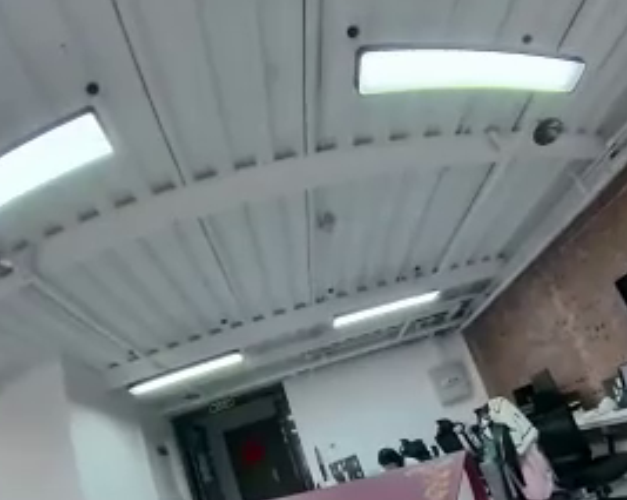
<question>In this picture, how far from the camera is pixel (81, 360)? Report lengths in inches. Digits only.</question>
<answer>119.6</answer>
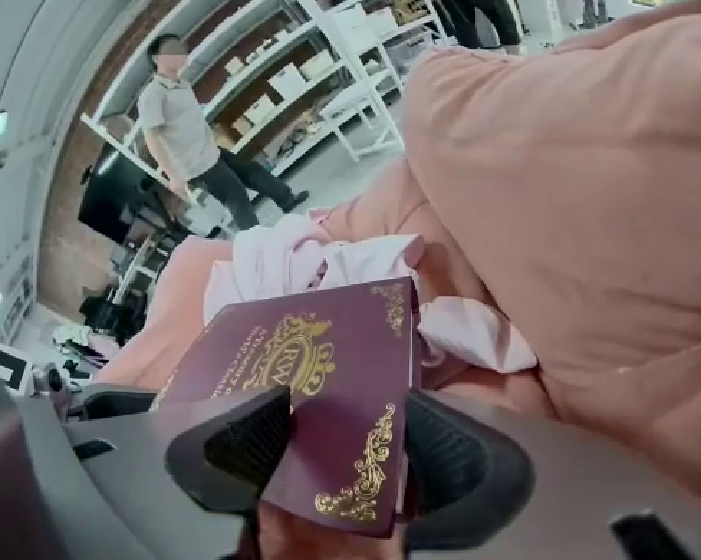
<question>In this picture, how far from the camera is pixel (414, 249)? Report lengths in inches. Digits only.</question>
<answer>8.5</answer>
